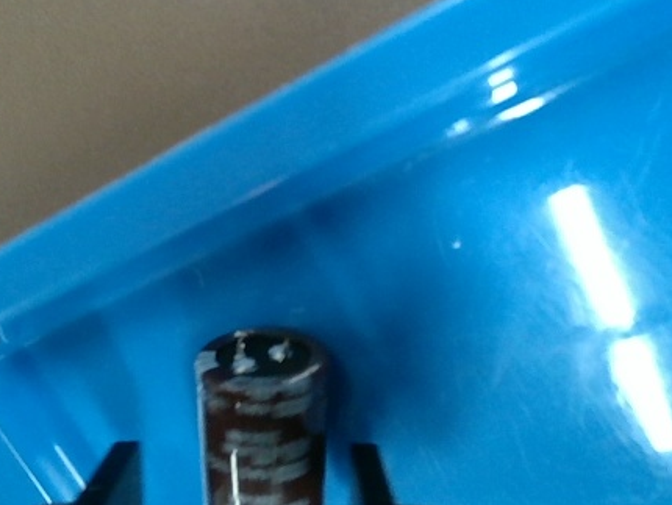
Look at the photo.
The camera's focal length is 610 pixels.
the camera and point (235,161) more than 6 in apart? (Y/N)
N
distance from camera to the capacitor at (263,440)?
5.0 in
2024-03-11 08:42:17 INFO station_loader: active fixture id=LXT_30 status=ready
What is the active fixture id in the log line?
LXT_30
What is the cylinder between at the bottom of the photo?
Two dark gripper fingertips
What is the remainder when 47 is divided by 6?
5
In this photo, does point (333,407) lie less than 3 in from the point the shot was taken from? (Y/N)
N
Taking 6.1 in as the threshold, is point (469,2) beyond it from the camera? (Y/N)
N
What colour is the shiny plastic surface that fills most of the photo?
Bright blue
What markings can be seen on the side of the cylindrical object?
It has blurry, light-coloured printed markings on its side.
